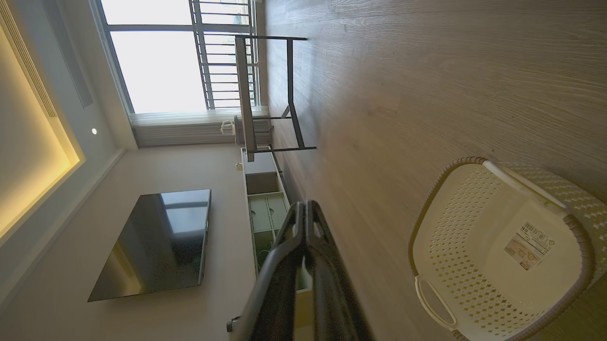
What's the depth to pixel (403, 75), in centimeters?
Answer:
69 centimeters
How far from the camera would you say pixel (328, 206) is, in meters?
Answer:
1.45 meters
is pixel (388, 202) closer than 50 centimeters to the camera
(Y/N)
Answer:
N
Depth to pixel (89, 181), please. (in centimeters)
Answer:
233 centimeters
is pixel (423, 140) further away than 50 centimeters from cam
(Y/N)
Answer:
Y
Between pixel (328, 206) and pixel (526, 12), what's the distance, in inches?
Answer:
48 inches
